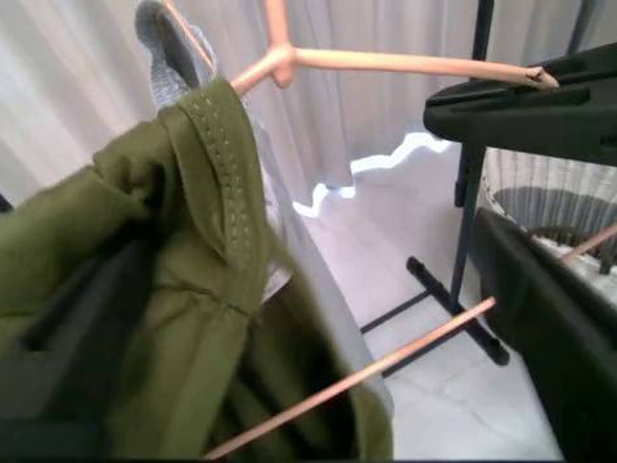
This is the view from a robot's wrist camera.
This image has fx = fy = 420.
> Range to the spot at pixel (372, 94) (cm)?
It's roughly 141.4 centimeters from the lens.
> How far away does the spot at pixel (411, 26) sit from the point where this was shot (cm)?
Approximately 130.4 centimeters.
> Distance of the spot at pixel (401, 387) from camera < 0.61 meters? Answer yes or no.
No.
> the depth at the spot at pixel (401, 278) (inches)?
Close to 53.7 inches.
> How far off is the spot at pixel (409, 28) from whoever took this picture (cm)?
Close to 130.6 centimeters.
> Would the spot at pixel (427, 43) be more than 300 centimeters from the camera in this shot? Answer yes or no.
No.
